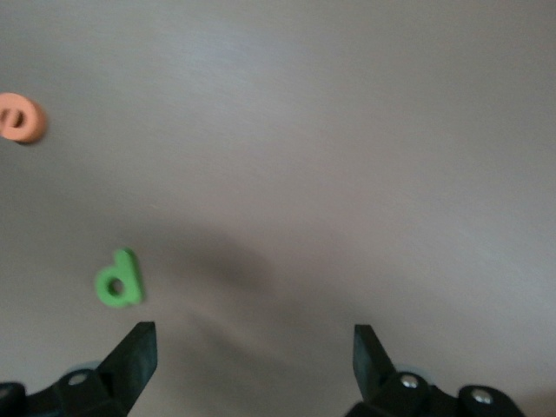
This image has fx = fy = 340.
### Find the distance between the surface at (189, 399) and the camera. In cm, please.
Approximately 21.3 cm.

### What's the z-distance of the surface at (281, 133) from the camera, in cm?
Approximately 19.9 cm.

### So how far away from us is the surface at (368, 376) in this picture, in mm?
Approximately 122 mm.

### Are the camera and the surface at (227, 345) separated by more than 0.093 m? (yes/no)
Yes.

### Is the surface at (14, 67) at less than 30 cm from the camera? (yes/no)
Yes.

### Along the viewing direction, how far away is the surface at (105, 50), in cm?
Approximately 19.1 cm.

